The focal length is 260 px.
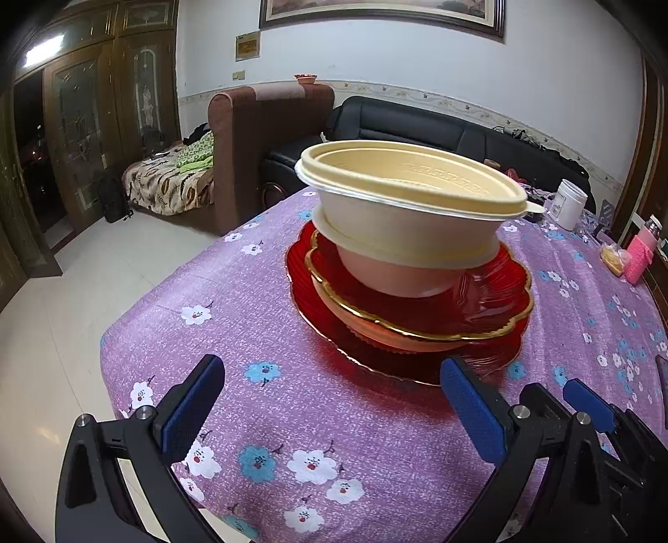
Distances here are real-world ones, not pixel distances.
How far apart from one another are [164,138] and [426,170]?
338.3cm

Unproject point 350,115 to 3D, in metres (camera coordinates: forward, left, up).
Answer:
(1.423, -0.118, 1.084)

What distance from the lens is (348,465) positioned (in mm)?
118

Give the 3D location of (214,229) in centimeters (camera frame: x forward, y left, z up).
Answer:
(158.4, 79.9, 34.5)

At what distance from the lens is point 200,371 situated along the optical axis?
0.088 meters

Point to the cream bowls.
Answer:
(411, 234)

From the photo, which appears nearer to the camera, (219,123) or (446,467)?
(446,467)

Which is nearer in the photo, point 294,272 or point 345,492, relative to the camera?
point 345,492

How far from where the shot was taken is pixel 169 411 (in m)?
0.063

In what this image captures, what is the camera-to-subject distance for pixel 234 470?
0.107m

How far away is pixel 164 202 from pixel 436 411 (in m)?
2.053

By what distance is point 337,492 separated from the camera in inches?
4.09

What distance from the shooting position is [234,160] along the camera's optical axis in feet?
3.718

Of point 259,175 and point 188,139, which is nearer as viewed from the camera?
point 259,175

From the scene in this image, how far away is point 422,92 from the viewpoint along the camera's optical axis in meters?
1.317

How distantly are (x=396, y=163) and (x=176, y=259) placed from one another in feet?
5.271

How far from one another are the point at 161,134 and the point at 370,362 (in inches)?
134.99

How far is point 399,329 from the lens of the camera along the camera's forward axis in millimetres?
112
